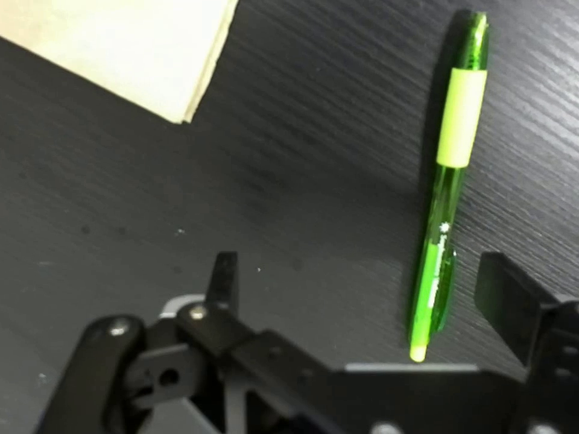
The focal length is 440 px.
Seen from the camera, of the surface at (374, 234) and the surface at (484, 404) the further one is the surface at (374, 234).
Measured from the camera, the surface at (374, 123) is 158 mm away.
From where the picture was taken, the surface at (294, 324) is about 199 mm away.
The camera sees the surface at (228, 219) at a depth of 178 mm.
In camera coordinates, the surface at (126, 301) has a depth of 200 mm.
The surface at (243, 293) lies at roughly 194 mm from the camera.
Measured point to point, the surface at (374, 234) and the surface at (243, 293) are 62 mm apart.
